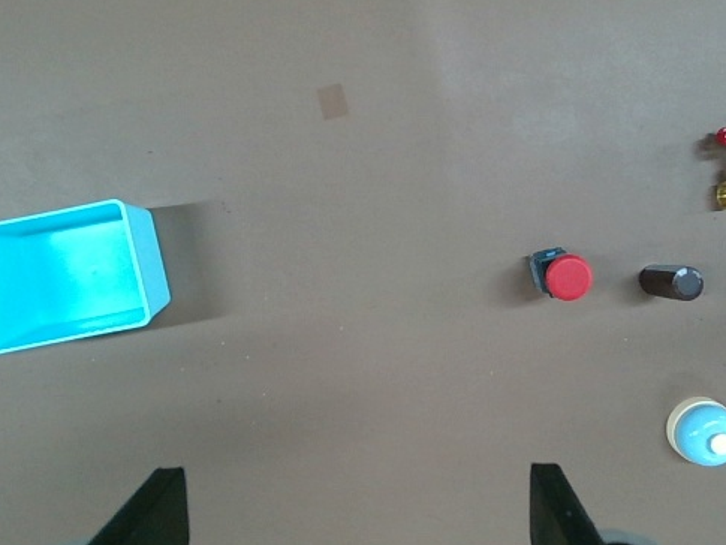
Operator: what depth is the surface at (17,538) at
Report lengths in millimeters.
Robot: 600 mm.
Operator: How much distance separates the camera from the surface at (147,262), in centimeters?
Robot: 52.0 cm.
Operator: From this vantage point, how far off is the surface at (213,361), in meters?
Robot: 0.571 m.
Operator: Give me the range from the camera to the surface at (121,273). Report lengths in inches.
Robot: 22.2 in.
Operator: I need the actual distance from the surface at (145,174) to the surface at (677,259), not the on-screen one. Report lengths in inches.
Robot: 20.2 in.
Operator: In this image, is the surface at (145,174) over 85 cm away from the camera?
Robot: Nope.
